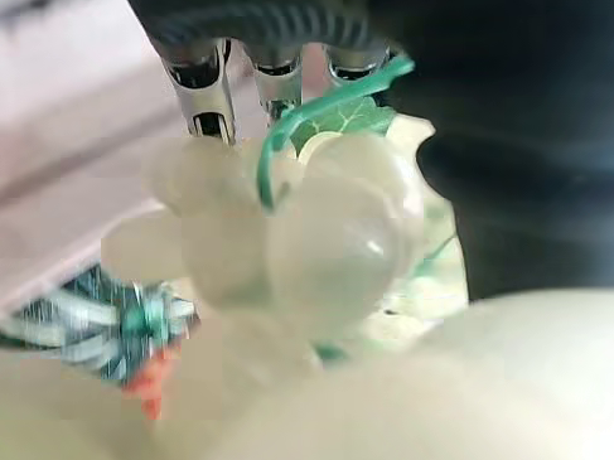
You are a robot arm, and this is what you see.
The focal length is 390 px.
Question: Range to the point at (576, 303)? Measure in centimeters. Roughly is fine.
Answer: Approximately 6 cm.

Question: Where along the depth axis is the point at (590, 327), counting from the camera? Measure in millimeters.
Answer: Roughly 57 mm.

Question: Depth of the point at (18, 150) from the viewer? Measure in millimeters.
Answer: I'd estimate 268 mm.

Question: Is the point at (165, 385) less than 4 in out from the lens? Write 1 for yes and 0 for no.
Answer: 0

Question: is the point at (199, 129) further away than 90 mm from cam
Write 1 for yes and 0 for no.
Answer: 1

